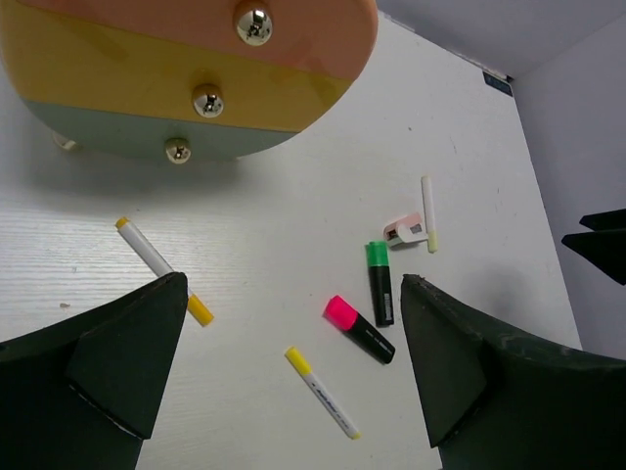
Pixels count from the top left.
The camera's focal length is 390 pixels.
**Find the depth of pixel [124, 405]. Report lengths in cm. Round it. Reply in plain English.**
Pixel [124, 405] is at a depth of 10 centimetres.

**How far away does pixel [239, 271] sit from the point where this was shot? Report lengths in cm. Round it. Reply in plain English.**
Measured from the camera, pixel [239, 271] is 39 centimetres away.

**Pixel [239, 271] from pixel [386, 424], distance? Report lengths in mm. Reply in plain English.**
Pixel [239, 271] and pixel [386, 424] are 246 millimetres apart.

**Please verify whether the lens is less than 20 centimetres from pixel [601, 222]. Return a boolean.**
False

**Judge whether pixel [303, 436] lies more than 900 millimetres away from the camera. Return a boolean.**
False

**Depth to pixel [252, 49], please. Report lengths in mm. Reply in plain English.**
Pixel [252, 49] appears at a camera distance of 240 millimetres.

